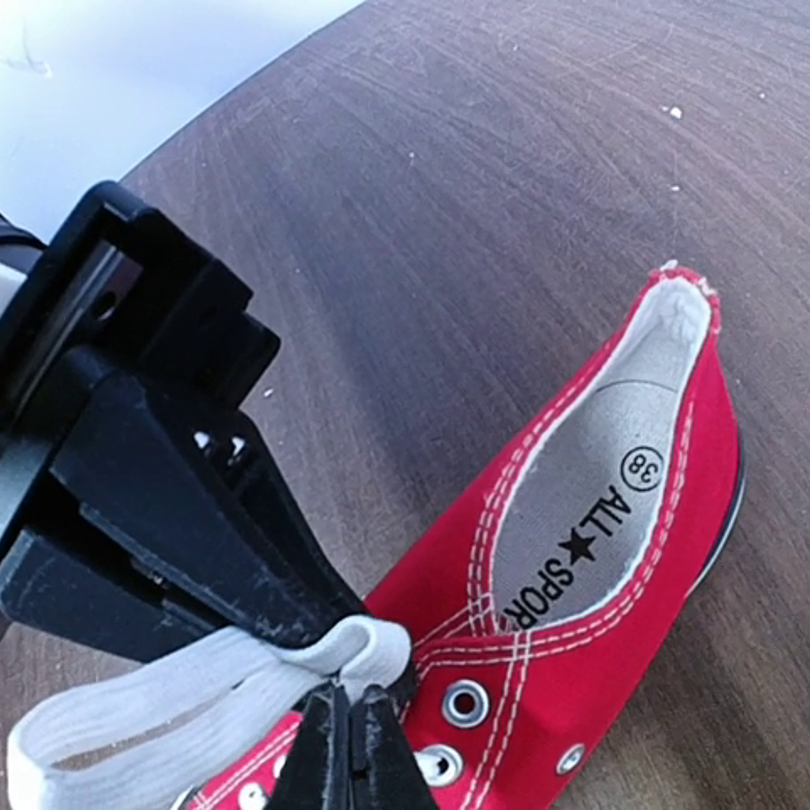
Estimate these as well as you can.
Can you confirm whether the insole at [577, 523] is to the right of the gripper? yes
Horizontal centring check: should the shoe at [537, 599] move left or right, with the camera held still? left
Which vertical direction in the frame moves the gripper toward the insole at [577, 523]? up
